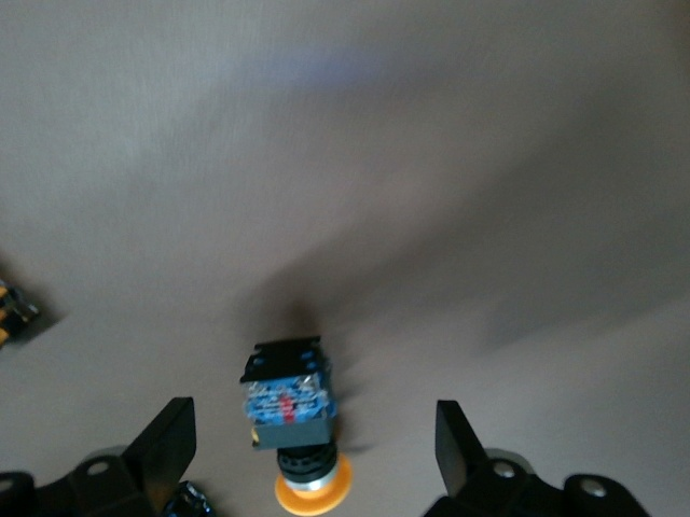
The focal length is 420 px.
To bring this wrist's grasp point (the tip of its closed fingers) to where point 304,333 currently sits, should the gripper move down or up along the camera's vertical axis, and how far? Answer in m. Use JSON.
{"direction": "up", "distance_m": 0.025}

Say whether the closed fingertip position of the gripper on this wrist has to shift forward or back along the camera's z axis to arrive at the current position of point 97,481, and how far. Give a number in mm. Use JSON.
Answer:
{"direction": "back", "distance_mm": 63}

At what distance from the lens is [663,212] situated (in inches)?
6.52

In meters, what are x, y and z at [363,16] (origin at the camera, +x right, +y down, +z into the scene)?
(0.006, -0.084, 0.143)

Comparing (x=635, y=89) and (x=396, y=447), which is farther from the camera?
(x=396, y=447)

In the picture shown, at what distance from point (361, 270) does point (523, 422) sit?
0.118 m

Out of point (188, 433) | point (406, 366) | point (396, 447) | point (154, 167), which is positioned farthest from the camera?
point (396, 447)

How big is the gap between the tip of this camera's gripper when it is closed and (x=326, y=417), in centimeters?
1.0

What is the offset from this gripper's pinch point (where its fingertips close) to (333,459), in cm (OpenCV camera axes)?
(0.4, 3.2, 2.7)

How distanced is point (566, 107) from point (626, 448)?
179mm

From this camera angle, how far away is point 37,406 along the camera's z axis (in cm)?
22.0

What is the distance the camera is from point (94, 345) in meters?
0.203

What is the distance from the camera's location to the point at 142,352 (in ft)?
0.667

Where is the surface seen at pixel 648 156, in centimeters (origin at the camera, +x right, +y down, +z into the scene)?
(11.5, -4.0, 15.8)

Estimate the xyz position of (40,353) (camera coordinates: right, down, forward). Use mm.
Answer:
(-153, 47, 206)

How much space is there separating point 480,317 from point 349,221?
0.074 meters

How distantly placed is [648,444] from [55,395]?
0.309 m

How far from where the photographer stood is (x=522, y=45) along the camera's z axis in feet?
0.474

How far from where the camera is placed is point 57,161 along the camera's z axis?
0.167 meters

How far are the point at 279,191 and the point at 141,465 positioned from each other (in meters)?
0.105

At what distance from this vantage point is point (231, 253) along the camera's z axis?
7.10 inches

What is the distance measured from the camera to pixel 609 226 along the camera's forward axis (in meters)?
0.169

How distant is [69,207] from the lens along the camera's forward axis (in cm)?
17.5

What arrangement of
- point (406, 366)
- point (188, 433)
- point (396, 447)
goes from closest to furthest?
point (188, 433)
point (406, 366)
point (396, 447)

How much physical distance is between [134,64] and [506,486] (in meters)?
0.179

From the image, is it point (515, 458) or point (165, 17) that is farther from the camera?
point (515, 458)

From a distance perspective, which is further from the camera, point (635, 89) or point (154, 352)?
point (154, 352)
